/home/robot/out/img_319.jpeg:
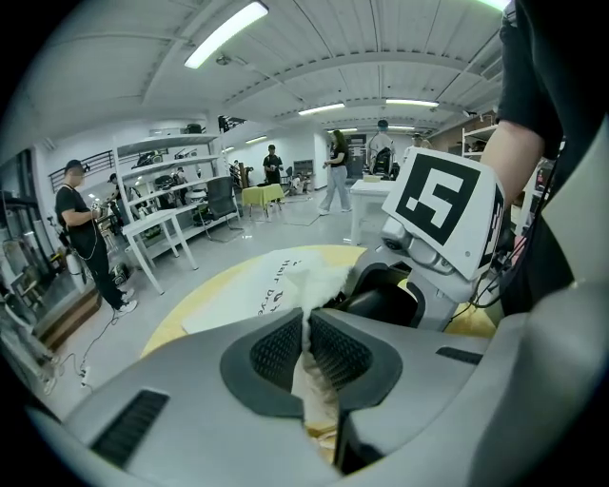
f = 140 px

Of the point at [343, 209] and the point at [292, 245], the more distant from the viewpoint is the point at [343, 209].
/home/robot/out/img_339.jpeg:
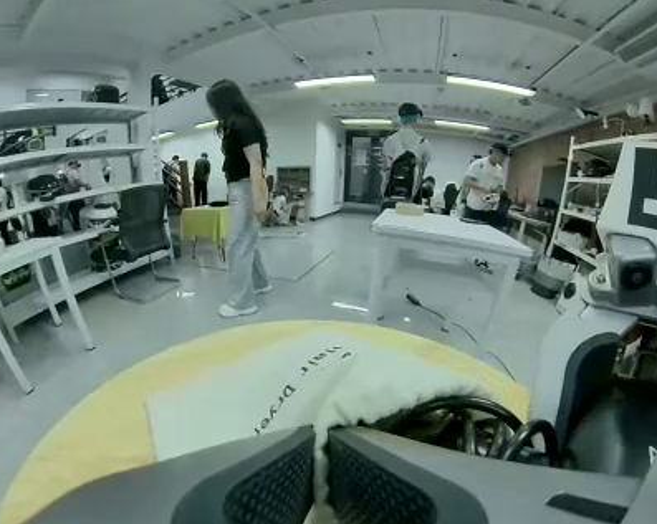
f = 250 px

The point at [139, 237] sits 191 centimeters from the camera.
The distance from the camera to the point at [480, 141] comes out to 585 centimeters.
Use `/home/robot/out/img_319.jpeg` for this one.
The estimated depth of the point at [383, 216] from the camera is 107 centimeters.
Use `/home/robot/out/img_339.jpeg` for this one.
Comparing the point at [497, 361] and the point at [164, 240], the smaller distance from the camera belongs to the point at [497, 361].
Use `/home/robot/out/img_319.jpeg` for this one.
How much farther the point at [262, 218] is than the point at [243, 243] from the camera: 105 centimeters.
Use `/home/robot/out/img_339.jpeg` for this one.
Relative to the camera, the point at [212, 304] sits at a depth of 200 centimeters.
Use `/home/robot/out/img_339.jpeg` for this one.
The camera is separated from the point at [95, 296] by 199 centimeters.
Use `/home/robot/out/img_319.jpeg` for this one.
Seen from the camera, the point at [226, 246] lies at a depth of 206 centimeters.
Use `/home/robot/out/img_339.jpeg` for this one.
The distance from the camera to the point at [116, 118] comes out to 224 centimeters.
